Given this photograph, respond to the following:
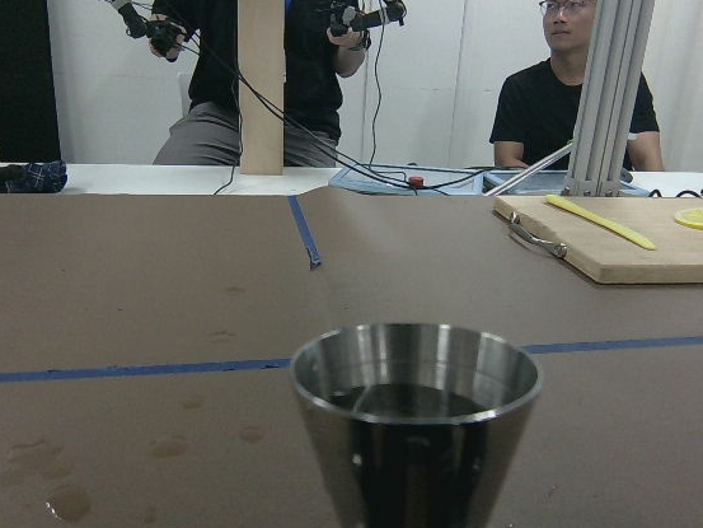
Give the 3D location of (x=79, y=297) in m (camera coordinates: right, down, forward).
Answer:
(-0.194, 0.024, 0.425)

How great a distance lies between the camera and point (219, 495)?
0.817 ft

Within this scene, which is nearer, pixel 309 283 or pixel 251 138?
pixel 309 283

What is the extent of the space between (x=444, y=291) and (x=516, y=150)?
1556 millimetres

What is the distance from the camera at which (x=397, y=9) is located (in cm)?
129.5

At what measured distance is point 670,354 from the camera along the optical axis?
38.5cm

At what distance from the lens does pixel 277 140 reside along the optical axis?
129.2 centimetres

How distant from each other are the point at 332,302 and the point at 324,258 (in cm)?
9.0

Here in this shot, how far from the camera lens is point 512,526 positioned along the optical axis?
0.240m

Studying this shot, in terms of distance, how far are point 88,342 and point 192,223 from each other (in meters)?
0.254

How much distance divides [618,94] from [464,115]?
204.4cm

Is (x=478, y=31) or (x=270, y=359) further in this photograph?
(x=478, y=31)

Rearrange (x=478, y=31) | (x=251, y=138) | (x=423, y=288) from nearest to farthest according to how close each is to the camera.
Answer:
(x=423, y=288) → (x=251, y=138) → (x=478, y=31)

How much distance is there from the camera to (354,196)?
0.730 m

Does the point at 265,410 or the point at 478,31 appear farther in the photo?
the point at 478,31

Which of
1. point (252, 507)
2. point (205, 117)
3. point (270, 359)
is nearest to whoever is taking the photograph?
point (252, 507)

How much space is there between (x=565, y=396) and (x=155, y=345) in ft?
0.799

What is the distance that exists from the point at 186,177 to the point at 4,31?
138.3cm

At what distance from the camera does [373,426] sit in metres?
0.129

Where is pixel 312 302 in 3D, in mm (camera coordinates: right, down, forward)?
(-29, 28, 437)

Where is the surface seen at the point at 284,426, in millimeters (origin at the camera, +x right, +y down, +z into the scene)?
(-33, 80, 294)

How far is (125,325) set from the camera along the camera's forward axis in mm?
389

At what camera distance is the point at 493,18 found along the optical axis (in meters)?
2.578
